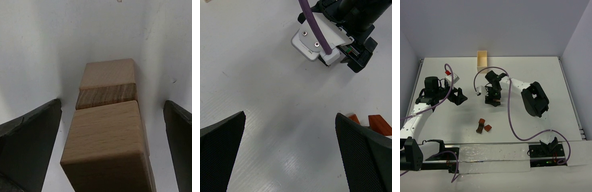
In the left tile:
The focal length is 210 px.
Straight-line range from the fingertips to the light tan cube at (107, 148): 8 cm.
